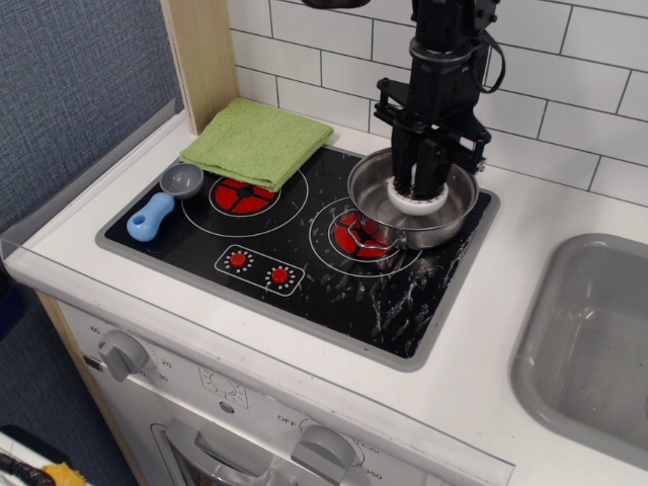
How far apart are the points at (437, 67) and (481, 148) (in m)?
0.060
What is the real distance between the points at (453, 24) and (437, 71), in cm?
3.1
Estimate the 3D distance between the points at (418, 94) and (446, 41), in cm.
4.4
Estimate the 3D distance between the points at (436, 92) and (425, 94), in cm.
1.0
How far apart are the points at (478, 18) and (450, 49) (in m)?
0.024
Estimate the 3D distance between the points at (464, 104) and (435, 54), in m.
0.053
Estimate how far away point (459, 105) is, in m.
0.424
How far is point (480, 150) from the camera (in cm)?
40.8
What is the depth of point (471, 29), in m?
0.380
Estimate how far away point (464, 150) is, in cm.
42.1
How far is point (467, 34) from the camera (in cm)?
38.6
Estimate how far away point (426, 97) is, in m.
0.412
